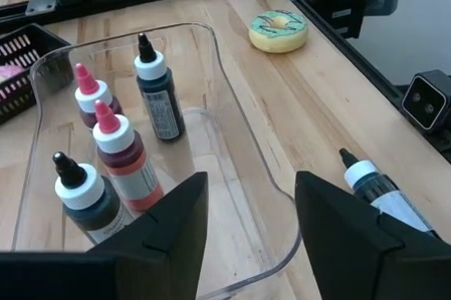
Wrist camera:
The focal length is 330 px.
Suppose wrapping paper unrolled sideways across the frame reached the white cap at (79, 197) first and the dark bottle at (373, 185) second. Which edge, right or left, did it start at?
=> left
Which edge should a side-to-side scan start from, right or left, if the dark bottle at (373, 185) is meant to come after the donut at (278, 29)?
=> left
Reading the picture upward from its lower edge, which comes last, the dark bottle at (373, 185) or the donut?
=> the donut
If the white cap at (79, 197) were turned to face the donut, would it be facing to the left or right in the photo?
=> right
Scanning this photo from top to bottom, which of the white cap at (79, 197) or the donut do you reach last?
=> the white cap
